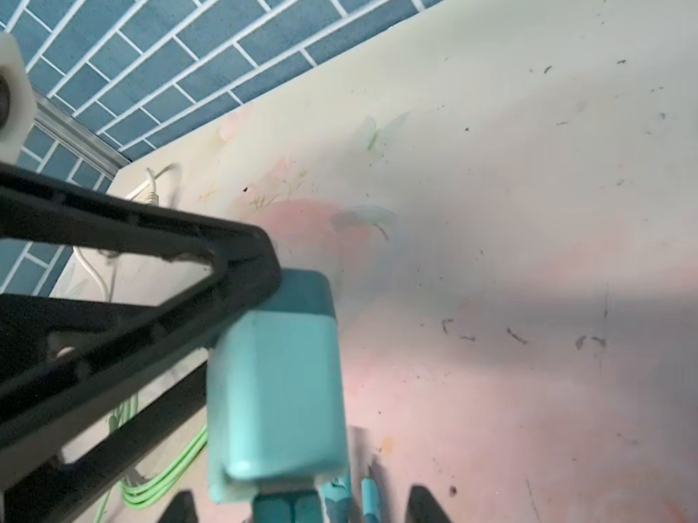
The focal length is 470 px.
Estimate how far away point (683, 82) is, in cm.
19.2
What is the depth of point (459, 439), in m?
0.180
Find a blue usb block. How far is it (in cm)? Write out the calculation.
Pixel: (275, 373)
Opposite edges: (207, 389), (341, 380)
Apparent size = √((341 - 207)² + (389 - 380)²) = 134 px
True size ≈ 2.9 cm
Depth = focal length · true size / apparent size = 470 · 2.9 / 134 = 10.2 cm
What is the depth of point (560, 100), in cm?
22.8
